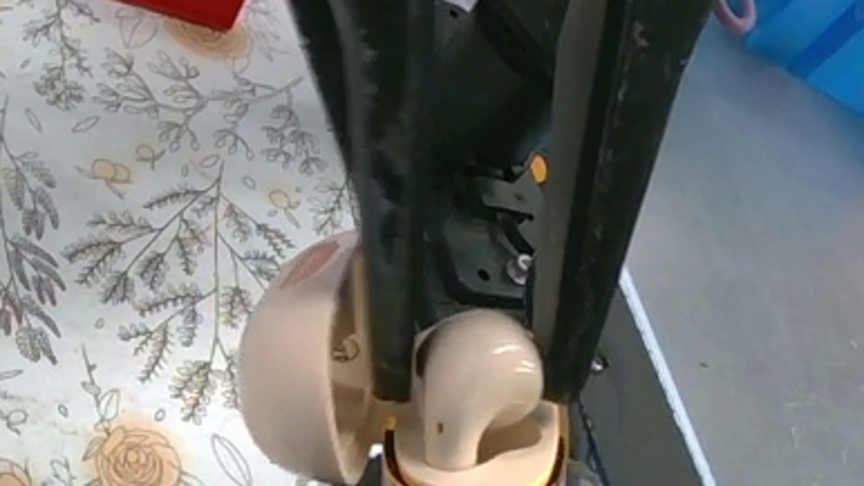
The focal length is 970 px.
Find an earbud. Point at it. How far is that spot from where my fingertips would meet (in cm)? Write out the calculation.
Where the fingertips would meet: pixel (467, 483), depth ≈ 14.9 cm
Earbud: pixel (480, 361), depth ≈ 11.2 cm
Ahead = object depth - fingertip depth = 11.2 - 14.9 = -3.7 cm
Right of the fingertips ≈ 0.2 cm
Down from the fingertips ≈ -1.9 cm
Distance = √(ahead² + right² + down²) = √((-3.7)² + 0.2² + (-1.9)²) = 4.2 cm
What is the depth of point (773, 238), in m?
0.601
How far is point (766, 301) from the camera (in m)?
0.555
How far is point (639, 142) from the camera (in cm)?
10.6
